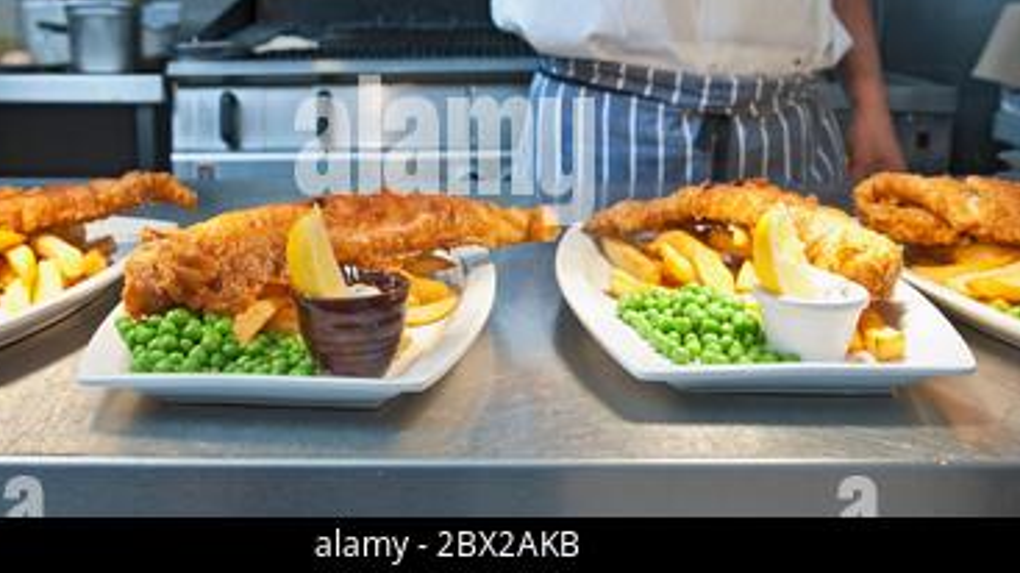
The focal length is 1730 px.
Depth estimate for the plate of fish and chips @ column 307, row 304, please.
1080 mm

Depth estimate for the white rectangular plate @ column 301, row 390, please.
1071 mm

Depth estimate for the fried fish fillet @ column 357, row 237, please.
1227 mm

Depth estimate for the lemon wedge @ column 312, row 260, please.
1091 mm

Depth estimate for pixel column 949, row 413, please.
1086 mm

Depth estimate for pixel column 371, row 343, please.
1081 mm

